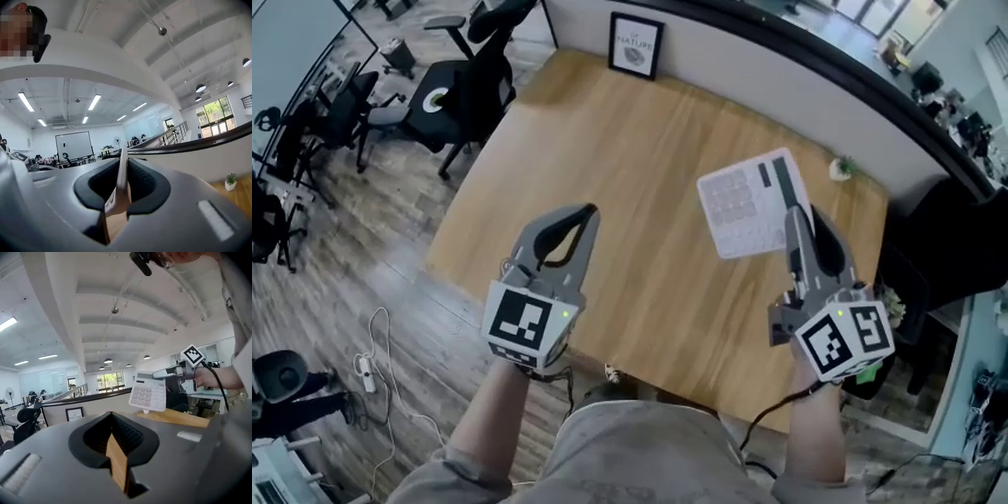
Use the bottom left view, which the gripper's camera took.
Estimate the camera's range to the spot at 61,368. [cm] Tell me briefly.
The spot at 61,368 sits 395.6 cm from the camera.
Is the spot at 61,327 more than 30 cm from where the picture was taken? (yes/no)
Yes
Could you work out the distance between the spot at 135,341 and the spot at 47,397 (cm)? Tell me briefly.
The real-world distance between the spot at 135,341 and the spot at 47,397 is approximately 734.0 cm.
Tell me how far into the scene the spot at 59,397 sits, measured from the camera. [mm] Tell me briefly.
The z-distance from the camera to the spot at 59,397 is 821 mm.
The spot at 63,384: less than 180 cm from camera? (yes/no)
No
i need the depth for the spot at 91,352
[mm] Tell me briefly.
The spot at 91,352 sits 5214 mm from the camera.
